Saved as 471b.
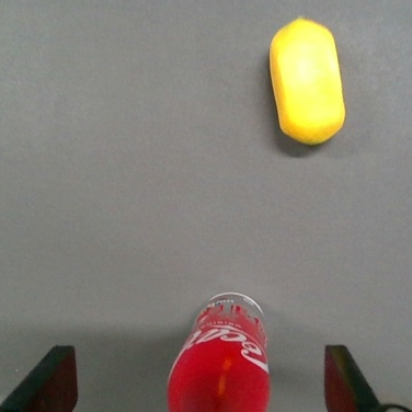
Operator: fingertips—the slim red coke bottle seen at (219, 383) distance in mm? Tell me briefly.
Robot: About 39 millimetres from the slim red coke bottle seen at (219, 383).
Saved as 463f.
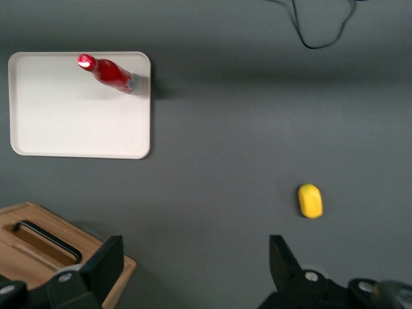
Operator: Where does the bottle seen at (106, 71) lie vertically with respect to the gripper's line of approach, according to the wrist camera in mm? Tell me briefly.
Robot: Looks like 175 millimetres up.
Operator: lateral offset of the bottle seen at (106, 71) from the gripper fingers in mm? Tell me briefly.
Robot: 197 millimetres left, approximately.
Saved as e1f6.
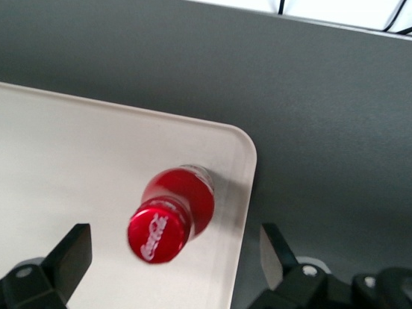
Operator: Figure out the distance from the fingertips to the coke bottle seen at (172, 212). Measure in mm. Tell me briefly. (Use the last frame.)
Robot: My estimate: 30 millimetres.
